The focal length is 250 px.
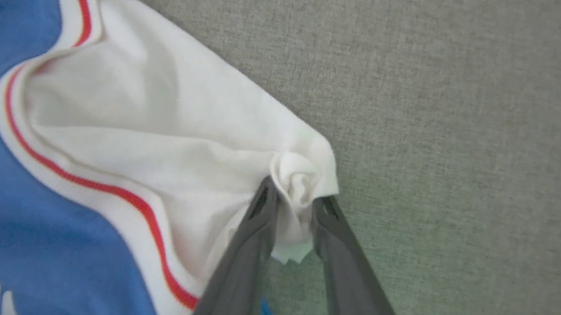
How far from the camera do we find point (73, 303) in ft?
0.33

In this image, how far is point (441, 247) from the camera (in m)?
0.10

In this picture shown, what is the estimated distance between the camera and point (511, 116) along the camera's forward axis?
4.04 inches

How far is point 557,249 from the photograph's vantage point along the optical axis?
0.10 meters

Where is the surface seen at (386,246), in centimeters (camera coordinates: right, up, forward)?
(4.4, -3.7, 10.3)

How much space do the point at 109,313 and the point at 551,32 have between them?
22.8 centimetres

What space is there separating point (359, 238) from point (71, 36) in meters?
0.14

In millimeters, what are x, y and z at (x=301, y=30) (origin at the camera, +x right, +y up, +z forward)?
(9, 54, 105)

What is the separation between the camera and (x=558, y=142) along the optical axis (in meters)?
0.10

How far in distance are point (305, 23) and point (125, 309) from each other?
0.445 ft

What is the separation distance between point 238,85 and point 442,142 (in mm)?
88

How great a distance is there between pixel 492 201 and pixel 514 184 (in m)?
0.01

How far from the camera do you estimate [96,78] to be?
9.8 cm

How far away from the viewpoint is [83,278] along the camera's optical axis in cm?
10.1

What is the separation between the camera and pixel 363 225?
0.336ft

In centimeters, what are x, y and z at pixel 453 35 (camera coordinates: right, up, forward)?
(7.6, 5.4, 10.4)

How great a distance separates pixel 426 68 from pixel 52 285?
178mm

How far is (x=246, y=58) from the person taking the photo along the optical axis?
0.10 m
